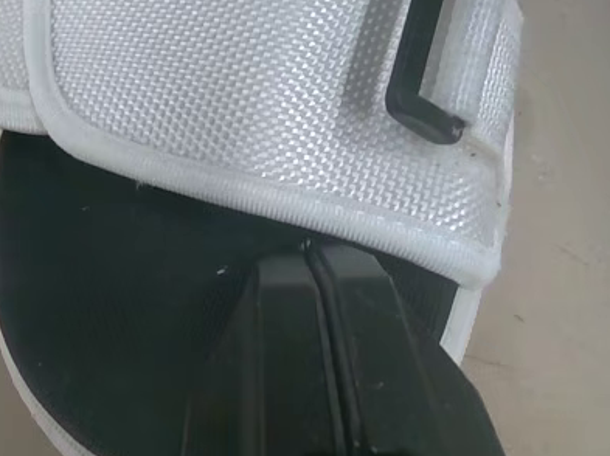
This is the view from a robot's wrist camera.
what depth is the surface at (14,140) at
11.3 cm
The surface at (568,334) to the surface at (14,140), how far?
11.3 cm
Which is further into the scene, the surface at (568,334) or the surface at (436,121)?
The surface at (568,334)
